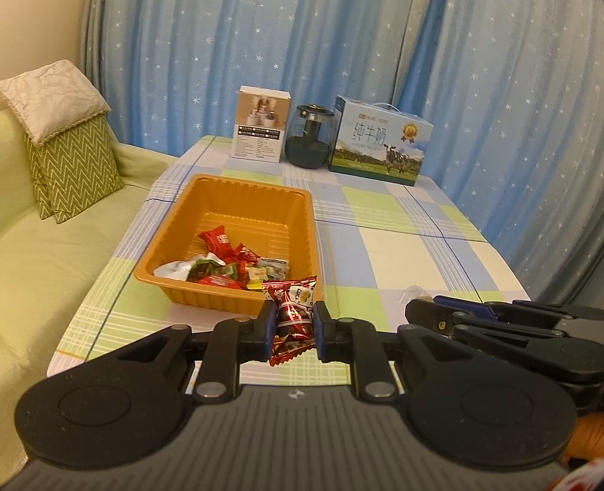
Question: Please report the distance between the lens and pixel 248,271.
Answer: Roughly 14.6 in.

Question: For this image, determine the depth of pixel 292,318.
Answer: 5.4 in.

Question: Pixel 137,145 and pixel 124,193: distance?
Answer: Approximately 12.9 in.

